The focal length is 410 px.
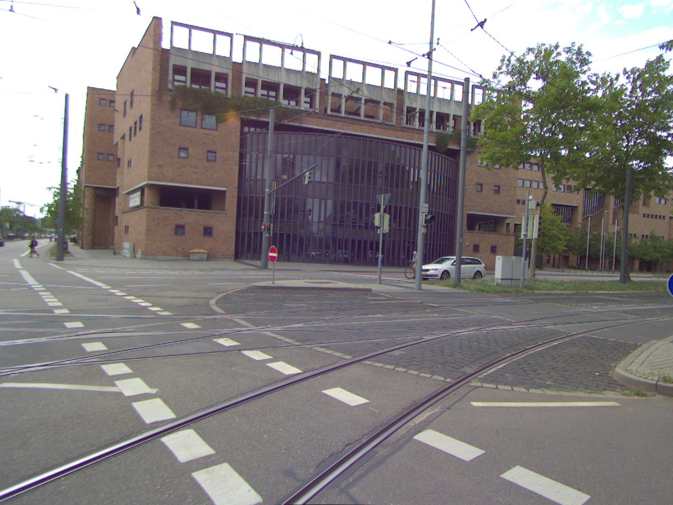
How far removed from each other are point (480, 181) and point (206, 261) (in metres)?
31.2

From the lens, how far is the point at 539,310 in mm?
12216

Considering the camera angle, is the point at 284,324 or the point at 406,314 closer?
the point at 284,324

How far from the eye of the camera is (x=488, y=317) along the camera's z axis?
1043 centimetres

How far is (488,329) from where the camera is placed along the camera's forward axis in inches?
348

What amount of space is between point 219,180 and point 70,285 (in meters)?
25.8

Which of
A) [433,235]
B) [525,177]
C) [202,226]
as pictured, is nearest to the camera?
[202,226]

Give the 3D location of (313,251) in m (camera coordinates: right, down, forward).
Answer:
(-2.17, -0.06, 38.23)

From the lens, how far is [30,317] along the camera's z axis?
7833 mm

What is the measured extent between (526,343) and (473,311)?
3.94 metres

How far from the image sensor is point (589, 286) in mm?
23003

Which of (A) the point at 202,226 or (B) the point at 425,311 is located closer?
(B) the point at 425,311

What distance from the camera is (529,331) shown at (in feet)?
28.5

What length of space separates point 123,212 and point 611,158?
44056mm

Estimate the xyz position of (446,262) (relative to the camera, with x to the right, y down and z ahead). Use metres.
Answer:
(6.31, 0.57, 23.98)

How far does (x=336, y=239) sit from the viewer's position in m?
38.5

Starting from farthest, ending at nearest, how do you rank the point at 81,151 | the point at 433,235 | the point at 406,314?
the point at 81,151, the point at 433,235, the point at 406,314

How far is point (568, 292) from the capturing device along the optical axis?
62.6 feet

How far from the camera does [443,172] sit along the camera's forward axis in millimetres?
44668

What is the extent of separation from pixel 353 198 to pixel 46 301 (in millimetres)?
30967

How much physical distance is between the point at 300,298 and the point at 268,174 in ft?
67.0

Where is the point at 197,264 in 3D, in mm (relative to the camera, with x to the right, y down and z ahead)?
(-10371, 856, 30731)

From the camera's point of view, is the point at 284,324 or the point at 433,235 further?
the point at 433,235
